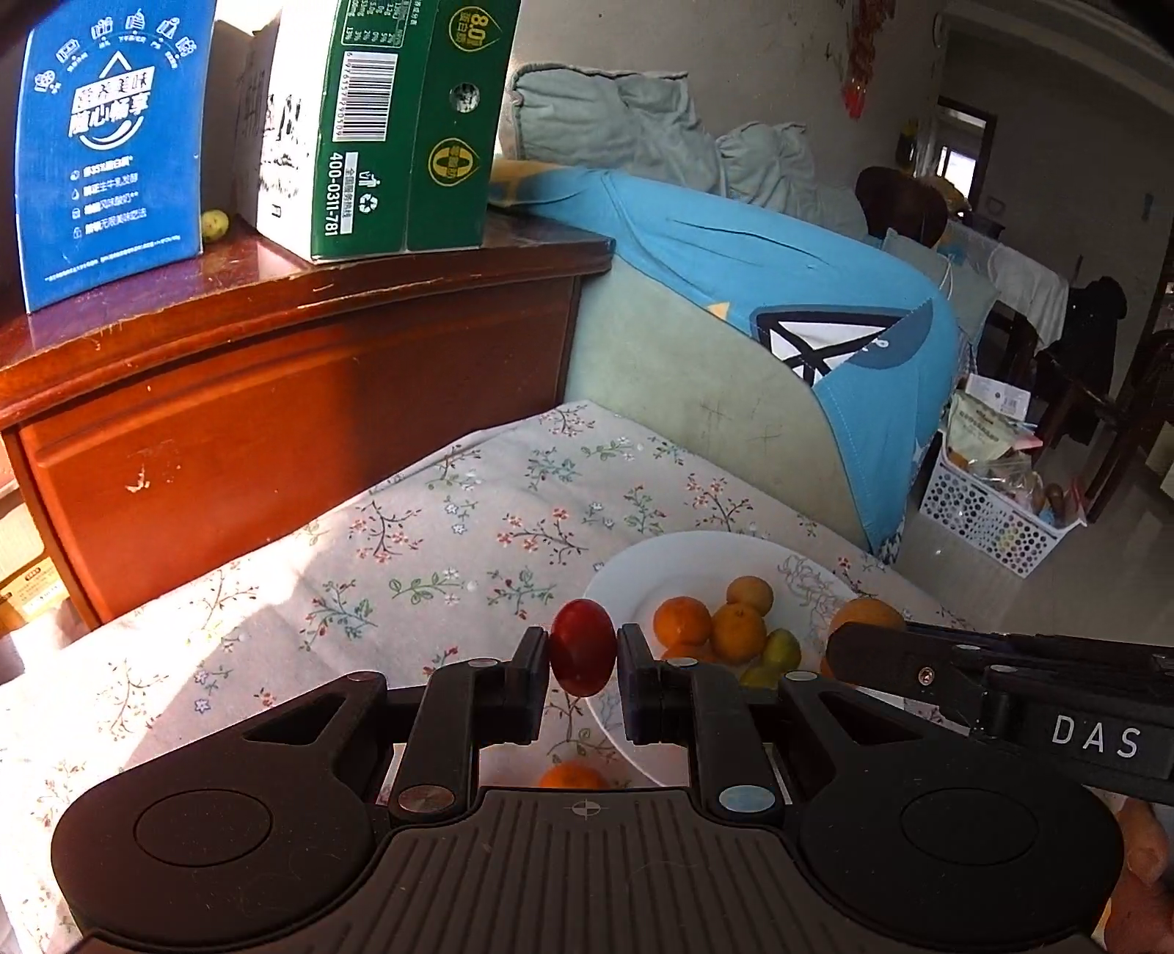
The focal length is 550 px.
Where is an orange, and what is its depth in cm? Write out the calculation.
Pixel: (682, 617)
Opposite edges: (653, 622), (711, 619)
Apparent span = √((711 − 653)² + (622 − 619)²) = 58 px
Actual span ≈ 3.3 cm
Depth = focal length × actual span ÷ apparent span = 550 × 3.3 ÷ 58 = 31.3 cm
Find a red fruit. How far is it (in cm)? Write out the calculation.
Pixel: (580, 630)
Opposite edges: (583, 599), (583, 696)
Apparent span = 696 − 599 = 97 px
Actual span ≈ 2.8 cm
Depth = focal length × actual span ÷ apparent span = 550 × 2.8 ÷ 97 = 15.9 cm
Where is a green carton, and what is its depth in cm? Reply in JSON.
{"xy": [368, 104], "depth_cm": 21.4}
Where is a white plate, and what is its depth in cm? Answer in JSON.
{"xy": [698, 564], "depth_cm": 35.6}
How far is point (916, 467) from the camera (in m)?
0.374
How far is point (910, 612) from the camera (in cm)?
35.5
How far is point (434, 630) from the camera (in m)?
0.296
